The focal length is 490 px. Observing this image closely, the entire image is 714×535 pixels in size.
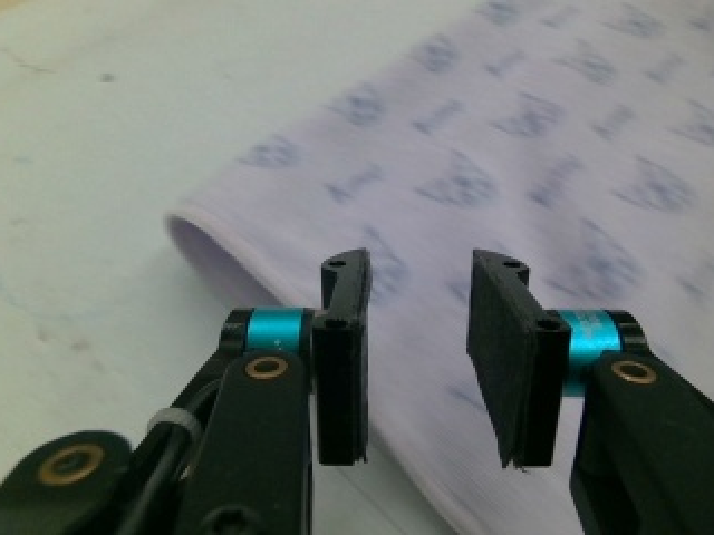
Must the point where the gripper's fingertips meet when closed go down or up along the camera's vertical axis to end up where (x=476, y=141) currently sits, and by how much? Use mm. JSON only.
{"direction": "up", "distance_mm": 62}

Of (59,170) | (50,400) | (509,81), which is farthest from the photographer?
(509,81)

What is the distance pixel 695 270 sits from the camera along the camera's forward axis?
0.175 metres

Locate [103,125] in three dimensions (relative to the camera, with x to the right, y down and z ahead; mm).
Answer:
(-114, -64, 221)

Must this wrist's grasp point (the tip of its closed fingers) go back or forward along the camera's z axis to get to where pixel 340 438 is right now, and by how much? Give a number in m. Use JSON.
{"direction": "back", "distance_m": 0.034}

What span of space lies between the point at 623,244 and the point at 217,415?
0.171 m

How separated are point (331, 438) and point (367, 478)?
6.9cm

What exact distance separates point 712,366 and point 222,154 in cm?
20.0

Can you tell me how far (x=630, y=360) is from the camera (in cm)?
7.2

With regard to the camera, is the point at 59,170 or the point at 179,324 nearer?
the point at 179,324

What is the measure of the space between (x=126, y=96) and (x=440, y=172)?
153 mm

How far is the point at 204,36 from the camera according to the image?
0.843 feet

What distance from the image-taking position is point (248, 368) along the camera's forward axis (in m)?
0.071

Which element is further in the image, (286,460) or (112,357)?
(112,357)

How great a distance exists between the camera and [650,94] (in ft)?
0.745

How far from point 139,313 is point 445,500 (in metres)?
0.116

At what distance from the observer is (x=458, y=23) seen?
0.255m

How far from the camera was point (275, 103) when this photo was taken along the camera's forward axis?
226 mm

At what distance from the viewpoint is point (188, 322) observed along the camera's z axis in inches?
6.57

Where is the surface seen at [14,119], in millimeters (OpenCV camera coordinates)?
(-156, -68, 224)

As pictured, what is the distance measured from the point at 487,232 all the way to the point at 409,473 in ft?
0.299

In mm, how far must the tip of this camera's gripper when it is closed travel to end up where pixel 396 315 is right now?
48

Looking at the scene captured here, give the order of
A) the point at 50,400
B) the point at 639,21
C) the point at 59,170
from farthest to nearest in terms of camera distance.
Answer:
the point at 639,21
the point at 59,170
the point at 50,400

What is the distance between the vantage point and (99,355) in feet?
0.527

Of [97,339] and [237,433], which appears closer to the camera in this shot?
[237,433]

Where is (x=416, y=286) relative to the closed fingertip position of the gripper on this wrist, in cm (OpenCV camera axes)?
(0.7, -0.1, 5.3)

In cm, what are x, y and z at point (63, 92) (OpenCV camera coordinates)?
(-14.0, -8.3, 23.4)
